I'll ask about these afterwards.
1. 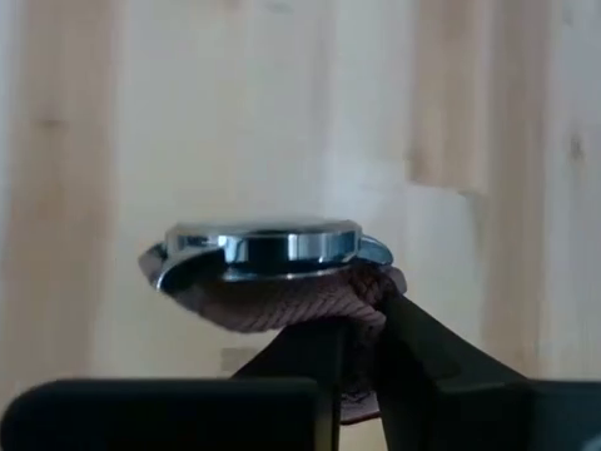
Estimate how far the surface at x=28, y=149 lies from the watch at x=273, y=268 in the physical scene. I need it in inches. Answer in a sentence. That's roughly 5.8 in.
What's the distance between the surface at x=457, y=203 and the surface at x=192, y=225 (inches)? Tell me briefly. Just about 5.2 in.
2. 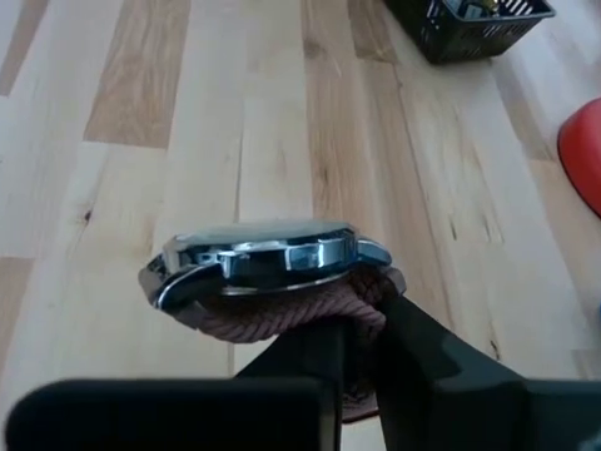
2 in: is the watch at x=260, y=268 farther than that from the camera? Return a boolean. true
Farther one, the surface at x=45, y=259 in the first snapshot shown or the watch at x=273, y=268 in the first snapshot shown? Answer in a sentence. The surface at x=45, y=259 in the first snapshot shown is further.
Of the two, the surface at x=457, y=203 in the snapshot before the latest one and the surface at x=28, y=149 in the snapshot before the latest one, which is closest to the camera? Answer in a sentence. The nearer one is the surface at x=28, y=149 in the snapshot before the latest one.
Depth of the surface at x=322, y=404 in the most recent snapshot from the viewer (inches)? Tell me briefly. Estimated at 1.5 in.
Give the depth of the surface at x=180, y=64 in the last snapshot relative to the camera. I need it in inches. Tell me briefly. Estimated at 11.1 in.
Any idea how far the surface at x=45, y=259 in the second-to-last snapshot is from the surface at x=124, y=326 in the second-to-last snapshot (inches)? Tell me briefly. 1.7 in or so.
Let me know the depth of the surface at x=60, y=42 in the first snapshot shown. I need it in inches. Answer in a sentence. The depth is 6.9 in.
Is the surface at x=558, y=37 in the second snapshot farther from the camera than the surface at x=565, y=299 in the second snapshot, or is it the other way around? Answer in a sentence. I think the surface at x=558, y=37 in the second snapshot.
